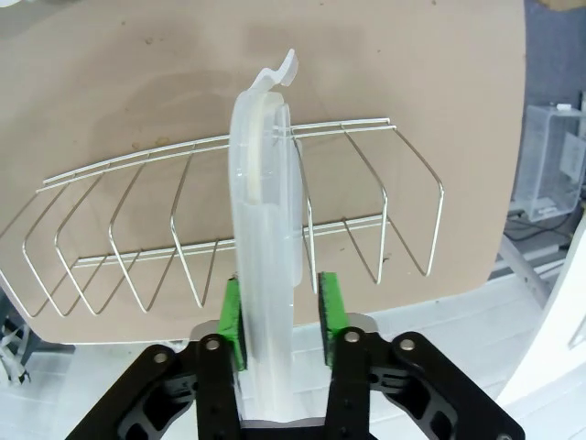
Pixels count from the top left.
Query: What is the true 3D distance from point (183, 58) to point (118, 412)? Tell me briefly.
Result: Just about 22.3 cm.
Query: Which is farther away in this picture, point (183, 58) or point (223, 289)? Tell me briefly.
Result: Farther: point (223, 289)
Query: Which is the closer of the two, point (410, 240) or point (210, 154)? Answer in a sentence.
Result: Point (210, 154) is in front.
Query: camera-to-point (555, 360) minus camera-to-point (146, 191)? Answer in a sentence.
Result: It's 36.0 cm deeper.
